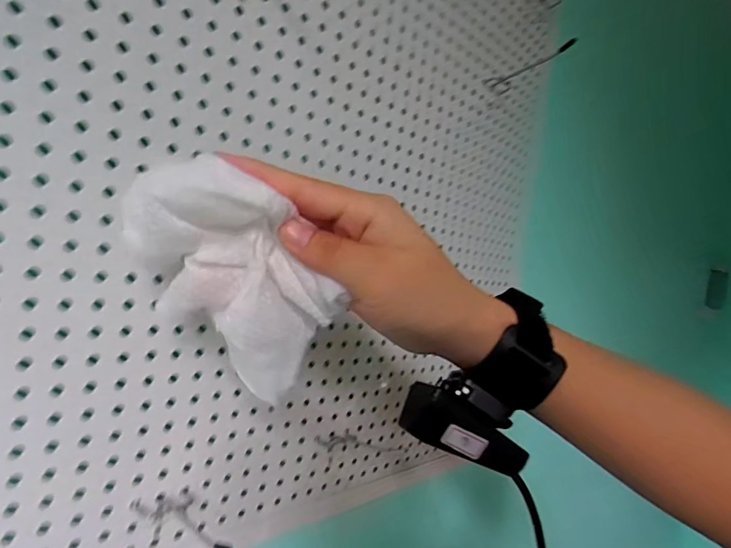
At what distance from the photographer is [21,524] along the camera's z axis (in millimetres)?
248

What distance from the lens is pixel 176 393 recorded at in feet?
0.977

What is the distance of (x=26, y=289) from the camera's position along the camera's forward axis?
23.5 cm

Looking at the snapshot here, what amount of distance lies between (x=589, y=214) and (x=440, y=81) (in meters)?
0.365

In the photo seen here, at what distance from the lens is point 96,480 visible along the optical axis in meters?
0.271

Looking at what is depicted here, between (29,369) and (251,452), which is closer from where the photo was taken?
(29,369)

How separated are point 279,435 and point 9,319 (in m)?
0.201

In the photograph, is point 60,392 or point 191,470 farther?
point 191,470

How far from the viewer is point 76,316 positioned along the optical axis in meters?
0.252

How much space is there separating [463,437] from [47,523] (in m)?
0.238

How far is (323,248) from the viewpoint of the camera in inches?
8.46

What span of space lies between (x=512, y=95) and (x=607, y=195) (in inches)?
8.30

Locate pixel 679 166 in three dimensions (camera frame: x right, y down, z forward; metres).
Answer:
(0.312, -0.107, 0.453)

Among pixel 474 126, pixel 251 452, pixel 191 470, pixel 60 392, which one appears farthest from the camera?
pixel 474 126

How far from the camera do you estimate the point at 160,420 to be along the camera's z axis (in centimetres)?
29.3

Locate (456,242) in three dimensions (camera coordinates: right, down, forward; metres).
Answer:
(0.095, -0.033, 0.478)

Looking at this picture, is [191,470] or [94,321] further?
[191,470]

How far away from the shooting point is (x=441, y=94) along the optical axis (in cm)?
43.0

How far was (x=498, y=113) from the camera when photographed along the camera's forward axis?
493 mm

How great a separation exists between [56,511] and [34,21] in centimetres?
26.2

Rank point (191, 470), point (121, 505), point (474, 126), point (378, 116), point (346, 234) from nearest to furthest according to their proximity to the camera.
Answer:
1. point (378, 116)
2. point (346, 234)
3. point (121, 505)
4. point (191, 470)
5. point (474, 126)

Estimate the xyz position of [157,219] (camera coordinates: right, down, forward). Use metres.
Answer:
(-0.093, -0.024, 0.204)

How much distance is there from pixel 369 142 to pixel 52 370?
21.1 cm
